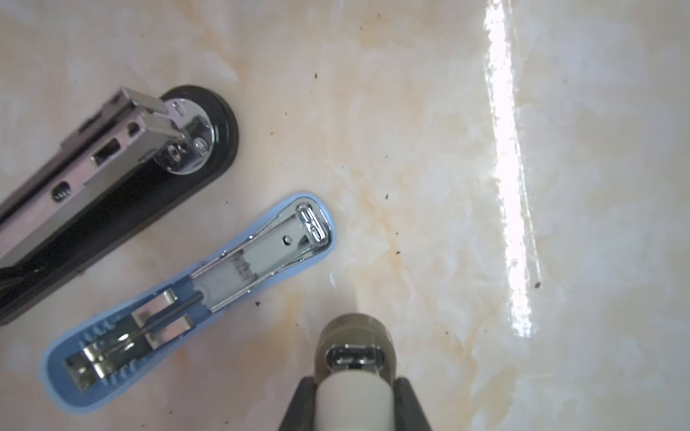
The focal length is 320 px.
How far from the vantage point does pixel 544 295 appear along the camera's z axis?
0.429ft

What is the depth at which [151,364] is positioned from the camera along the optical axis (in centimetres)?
12.1

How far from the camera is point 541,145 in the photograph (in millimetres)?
125

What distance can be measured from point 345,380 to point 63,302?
15.5cm

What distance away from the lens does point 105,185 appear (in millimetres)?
119

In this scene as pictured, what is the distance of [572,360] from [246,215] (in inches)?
5.97

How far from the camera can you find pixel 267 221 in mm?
138

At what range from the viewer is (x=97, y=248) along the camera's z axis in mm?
144

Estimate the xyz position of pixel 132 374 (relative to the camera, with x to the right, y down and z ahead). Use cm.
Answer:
(-7.9, 5.5, 12.0)

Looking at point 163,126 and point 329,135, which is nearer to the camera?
point 163,126

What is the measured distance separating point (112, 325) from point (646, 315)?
0.211 m

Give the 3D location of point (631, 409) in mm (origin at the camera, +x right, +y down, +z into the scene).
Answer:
(122, 77, 132)

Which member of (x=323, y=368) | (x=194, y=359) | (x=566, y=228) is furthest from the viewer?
(x=194, y=359)

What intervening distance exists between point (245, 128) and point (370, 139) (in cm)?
5.4

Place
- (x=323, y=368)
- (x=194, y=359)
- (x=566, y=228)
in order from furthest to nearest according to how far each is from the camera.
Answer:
(x=194, y=359), (x=566, y=228), (x=323, y=368)

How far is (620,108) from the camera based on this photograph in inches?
4.76

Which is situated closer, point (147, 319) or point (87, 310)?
point (147, 319)

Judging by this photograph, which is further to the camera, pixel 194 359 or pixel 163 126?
pixel 194 359

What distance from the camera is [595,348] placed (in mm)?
131

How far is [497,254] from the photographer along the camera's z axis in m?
0.131

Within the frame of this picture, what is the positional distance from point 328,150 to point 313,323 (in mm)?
72

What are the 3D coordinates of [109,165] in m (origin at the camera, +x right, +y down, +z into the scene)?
(-0.083, -0.017, 0.114)

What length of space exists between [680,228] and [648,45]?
68 millimetres
